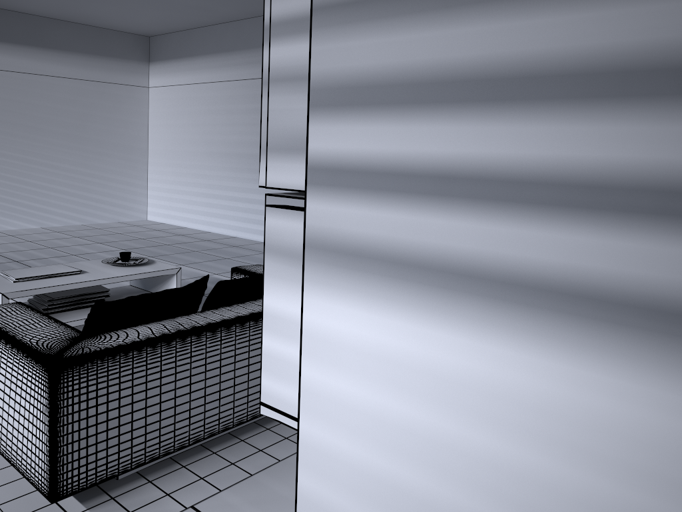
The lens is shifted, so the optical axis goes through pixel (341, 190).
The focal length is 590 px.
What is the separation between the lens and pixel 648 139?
48 cm

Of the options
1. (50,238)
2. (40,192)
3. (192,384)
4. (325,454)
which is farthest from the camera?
(40,192)

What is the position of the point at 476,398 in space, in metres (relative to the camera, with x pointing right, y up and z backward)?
(0.14, -0.21, -0.59)

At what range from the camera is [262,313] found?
1.08 meters

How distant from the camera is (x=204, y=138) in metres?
8.83

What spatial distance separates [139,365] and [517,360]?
189cm

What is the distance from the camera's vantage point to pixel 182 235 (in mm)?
8411

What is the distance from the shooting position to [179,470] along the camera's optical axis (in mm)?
2302

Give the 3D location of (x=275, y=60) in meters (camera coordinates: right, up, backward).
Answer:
(-0.12, 0.23, -1.04)

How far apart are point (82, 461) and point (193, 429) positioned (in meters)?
0.45

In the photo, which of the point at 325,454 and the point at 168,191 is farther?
the point at 168,191

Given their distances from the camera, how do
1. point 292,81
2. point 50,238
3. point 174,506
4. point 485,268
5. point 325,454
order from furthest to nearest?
point 50,238, point 174,506, point 292,81, point 325,454, point 485,268

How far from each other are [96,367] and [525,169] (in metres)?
1.90

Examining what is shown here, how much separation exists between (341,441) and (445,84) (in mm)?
440

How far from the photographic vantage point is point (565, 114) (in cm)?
52

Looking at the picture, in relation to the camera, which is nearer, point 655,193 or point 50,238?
point 655,193

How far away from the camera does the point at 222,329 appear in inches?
95.7

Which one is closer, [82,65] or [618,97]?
[618,97]

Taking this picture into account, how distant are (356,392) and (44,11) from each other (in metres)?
8.88

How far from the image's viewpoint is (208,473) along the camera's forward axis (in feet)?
7.52

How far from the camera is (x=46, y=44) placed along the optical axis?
8.51 m

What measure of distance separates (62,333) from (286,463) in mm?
1019

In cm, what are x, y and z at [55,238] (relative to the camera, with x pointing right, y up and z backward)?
(-376, -63, -773)
